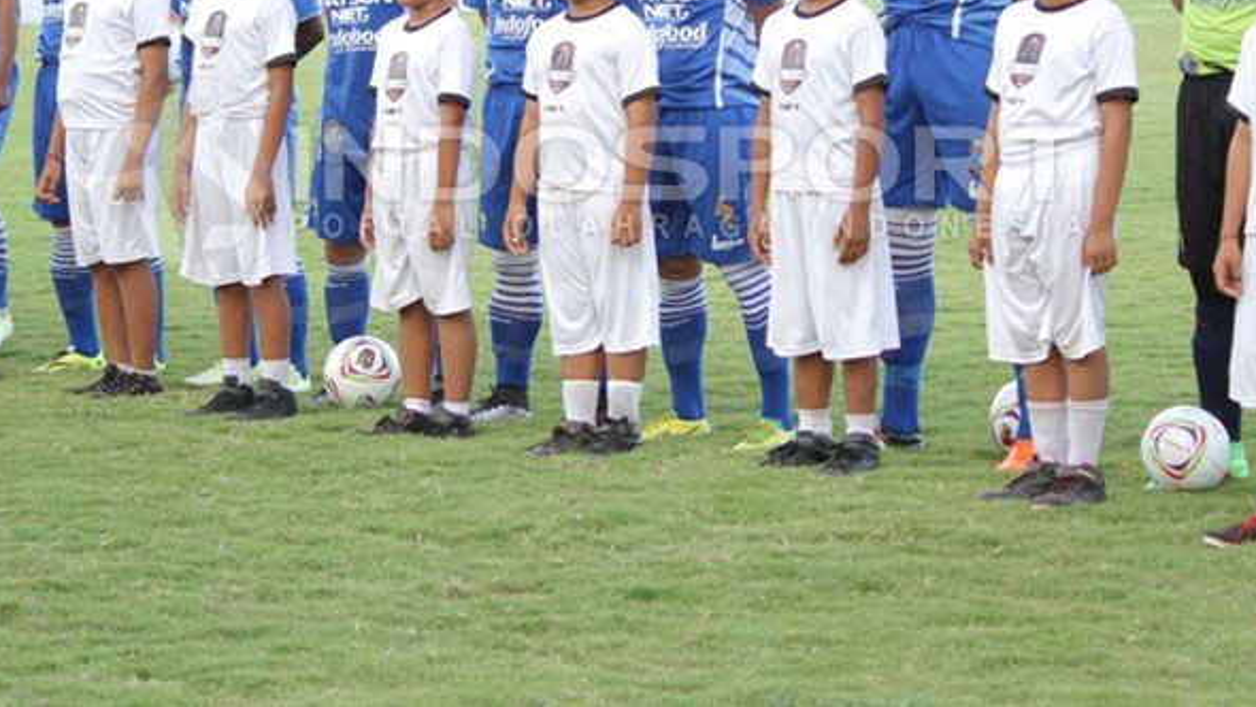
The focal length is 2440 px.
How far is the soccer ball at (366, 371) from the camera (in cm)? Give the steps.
Opposite edges: (321, 371), (401, 371)
Actual size ≈ 29.8 cm
Apparent size = 401 - 321 = 80 px
Distance = focal length · actual size / apparent size = 2440 · 29.8 / 80 = 908.9 cm
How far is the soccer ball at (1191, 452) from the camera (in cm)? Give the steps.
Opposite edges: (1139, 448), (1231, 447)
Actual size ≈ 27.1 cm
Apparent size = √((1231 - 1139)² + (448 - 447)²) = 92 px
Distance = focal length · actual size / apparent size = 2440 · 27.1 / 92 = 718.7 cm
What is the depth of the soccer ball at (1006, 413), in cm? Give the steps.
Opposite edges: (1002, 384), (1006, 449)
Actual size ≈ 20.8 cm
Apparent size = √((1006 - 1002)² + (449 - 384)²) = 65 px
Distance = focal length · actual size / apparent size = 2440 · 20.8 / 65 = 780.8 cm
